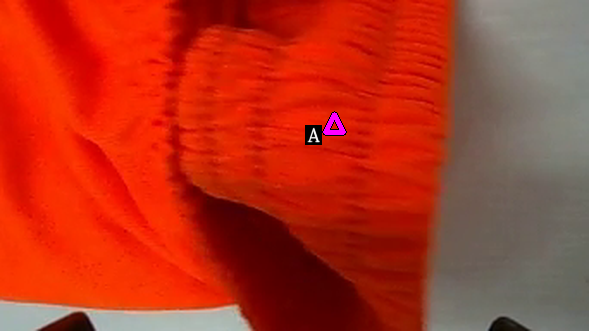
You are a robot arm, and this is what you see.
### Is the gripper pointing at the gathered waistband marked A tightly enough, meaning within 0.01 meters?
no

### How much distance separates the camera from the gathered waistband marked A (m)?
0.16 meters

